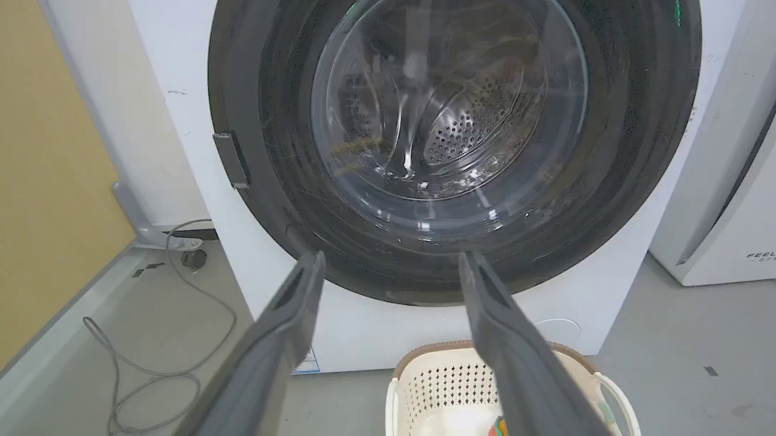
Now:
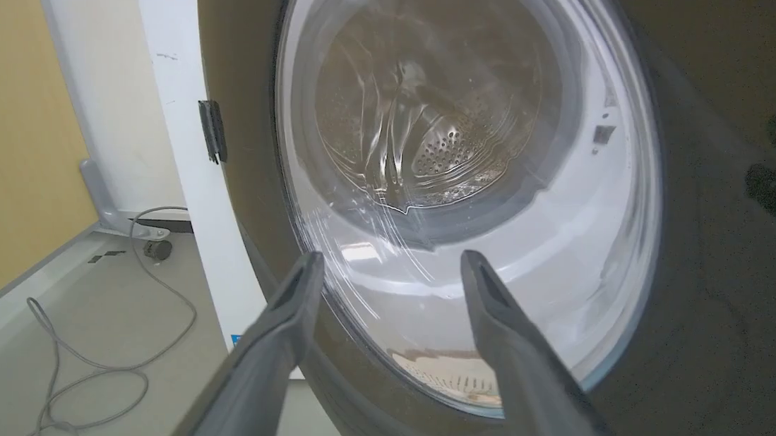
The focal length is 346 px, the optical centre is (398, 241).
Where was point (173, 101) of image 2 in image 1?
[188, 132]
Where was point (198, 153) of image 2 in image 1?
[218, 177]
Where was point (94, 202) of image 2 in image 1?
[130, 221]
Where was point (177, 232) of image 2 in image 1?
[208, 240]
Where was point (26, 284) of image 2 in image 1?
[79, 304]
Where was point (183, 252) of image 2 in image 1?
[216, 259]
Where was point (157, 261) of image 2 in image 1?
[194, 270]
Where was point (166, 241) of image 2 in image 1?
[200, 250]
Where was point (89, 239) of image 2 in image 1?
[130, 255]
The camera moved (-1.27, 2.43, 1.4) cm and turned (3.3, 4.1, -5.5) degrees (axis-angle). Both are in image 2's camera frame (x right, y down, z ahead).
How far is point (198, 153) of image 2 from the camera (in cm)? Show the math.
Same point in image 1: (218, 177)
Lens distortion: small
Without the rotation = (218, 177) rotated by (-3.3, -4.1, 5.5) degrees = (194, 177)
Shift in y = 177 - 153 = 24 px
Pixels from centre = 177 - 241 = -64 px
Depth = (focal length · move down - pixels from centre · move ahead) / shift = (346 · 2.43 - (-64) · 1.4) / 24 = (840.78 - (-89.6)) / 24 = 930.38 / 24 = 38.8 cm
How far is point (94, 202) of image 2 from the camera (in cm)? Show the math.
Same point in image 1: (130, 221)
Lens distortion: too large to triangulate
Estimated depth ≈ 91.0 cm
